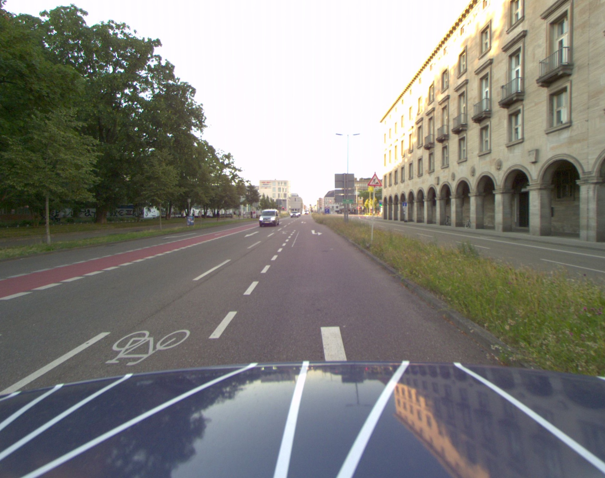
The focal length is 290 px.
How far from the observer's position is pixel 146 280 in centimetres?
770

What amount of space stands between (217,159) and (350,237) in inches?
1939

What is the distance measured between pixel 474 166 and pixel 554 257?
16980 millimetres

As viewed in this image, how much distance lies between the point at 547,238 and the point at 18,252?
2807 cm

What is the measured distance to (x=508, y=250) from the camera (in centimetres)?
1311

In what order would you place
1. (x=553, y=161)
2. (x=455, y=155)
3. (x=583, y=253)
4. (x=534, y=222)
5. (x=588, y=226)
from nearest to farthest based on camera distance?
(x=583, y=253), (x=588, y=226), (x=553, y=161), (x=534, y=222), (x=455, y=155)

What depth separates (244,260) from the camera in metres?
10.5

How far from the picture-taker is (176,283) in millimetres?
7363

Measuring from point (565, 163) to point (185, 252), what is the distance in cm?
2184

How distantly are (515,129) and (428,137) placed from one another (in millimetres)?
14359

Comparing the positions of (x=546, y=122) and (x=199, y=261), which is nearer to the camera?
(x=199, y=261)

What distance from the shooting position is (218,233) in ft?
77.6

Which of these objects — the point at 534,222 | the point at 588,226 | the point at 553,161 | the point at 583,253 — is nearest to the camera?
the point at 583,253

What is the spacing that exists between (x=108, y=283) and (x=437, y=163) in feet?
112

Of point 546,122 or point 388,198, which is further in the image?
point 388,198

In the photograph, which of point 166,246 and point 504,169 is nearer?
point 166,246

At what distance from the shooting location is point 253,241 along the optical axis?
17.0 m

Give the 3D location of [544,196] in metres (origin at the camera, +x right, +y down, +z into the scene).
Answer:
(15.25, -2.69, 18.27)

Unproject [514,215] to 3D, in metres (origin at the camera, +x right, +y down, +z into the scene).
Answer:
(18.78, -2.10, 25.86)

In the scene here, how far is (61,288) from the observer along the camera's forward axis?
713 cm

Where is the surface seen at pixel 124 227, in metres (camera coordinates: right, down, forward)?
(-16.29, -1.13, 27.12)

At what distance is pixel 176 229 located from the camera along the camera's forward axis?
28.4 meters

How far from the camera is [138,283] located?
7.39 metres
